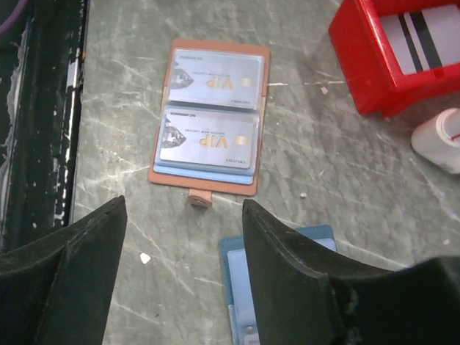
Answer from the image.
Question: Picture-wise, is the all-blue holder at 235,269 up or down from the pale credit card at 207,137?
A. down
B. up
Answer: A. down

Question: is the pale credit card at 207,137 narrow enough for a gripper opening of 9 cm?
A. Yes
B. No
Answer: A. Yes

